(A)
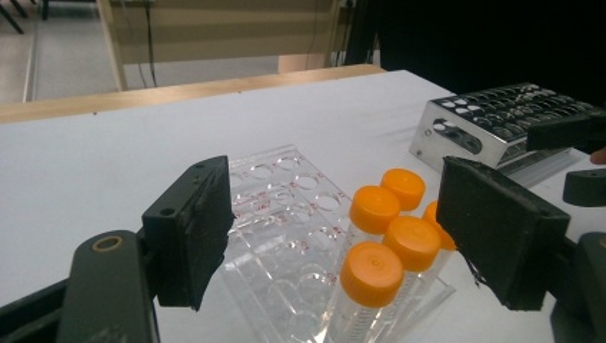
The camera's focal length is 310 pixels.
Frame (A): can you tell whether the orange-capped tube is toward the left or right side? Right.
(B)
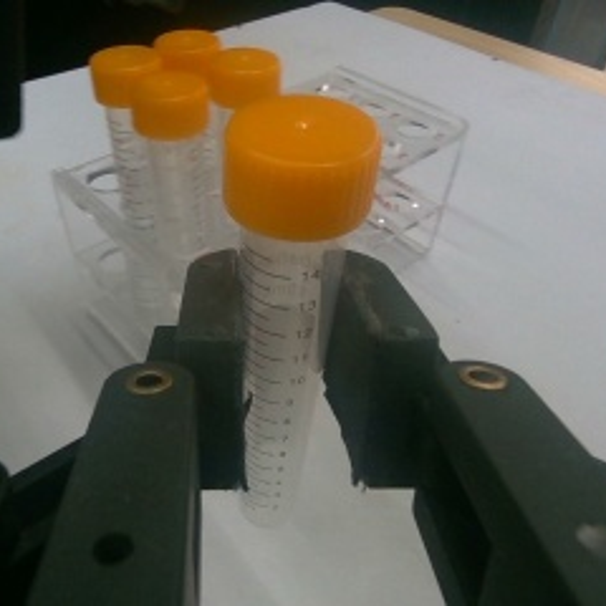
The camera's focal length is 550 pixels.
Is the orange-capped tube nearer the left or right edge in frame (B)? Left.
